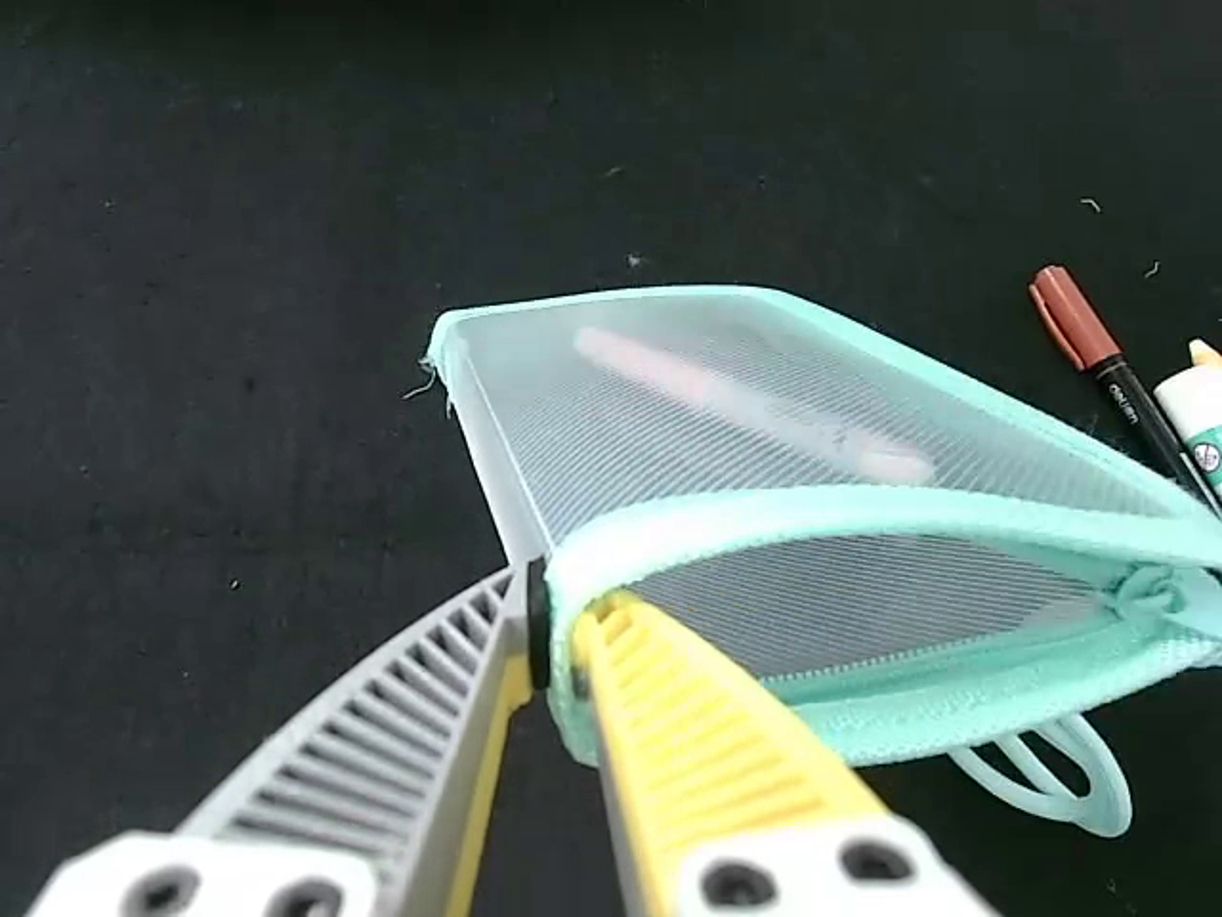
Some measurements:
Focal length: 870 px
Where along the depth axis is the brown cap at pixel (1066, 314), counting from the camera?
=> 289 millimetres.
